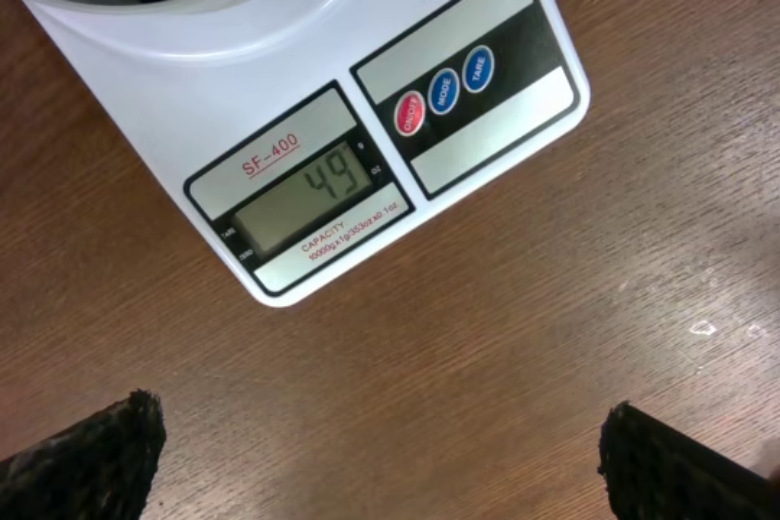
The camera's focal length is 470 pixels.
Depth reading at the white scale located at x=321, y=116? Answer in inches. Reply in plain English.
The distance between the lens and the white scale is 6.6 inches.

In which direction and by how much should the end effector translate sideways to align with the display? Answer in inches. Reply in plain English.
The side offset from the fingertips to the display works out to 0.9 inches left.

Gripper-to-white scale alignment offset, please. Answer in inches. Reply in plain English.
In the wrist camera view, aligning the jaws with the white scale takes a move of 0.9 inches left and 1.8 inches up.

Give the along-axis distance from the fingertip plane to the display. Answer in inches. Reply in plain English.
Along the tool axis, the display sits beyond the tool tip by 3.9 inches.

in gripper-cam coordinates, is the display an up move or a down move? Reply in plain English.
In the gripper's camera frame, the direction toward the display is up.

